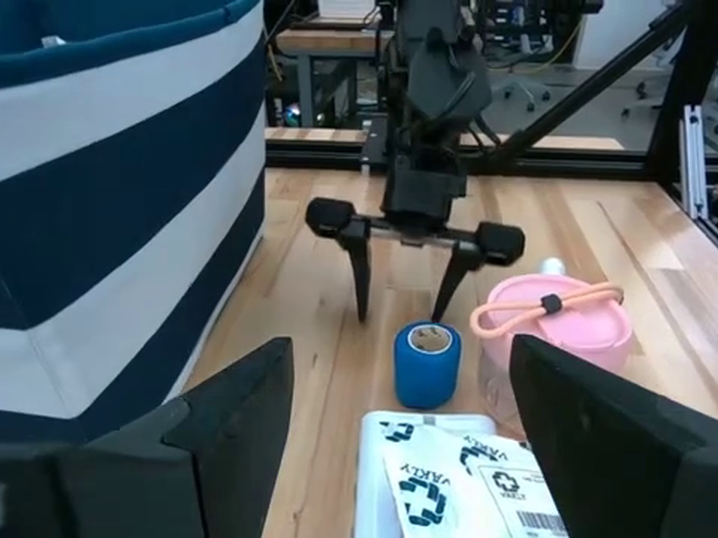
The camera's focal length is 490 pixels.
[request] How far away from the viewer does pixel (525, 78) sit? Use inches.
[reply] around 156.5 in
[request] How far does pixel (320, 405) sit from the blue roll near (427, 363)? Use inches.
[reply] around 3.5 in
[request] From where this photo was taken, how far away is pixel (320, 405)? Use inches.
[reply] around 14.4 in
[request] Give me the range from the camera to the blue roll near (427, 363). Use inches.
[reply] around 13.2 in
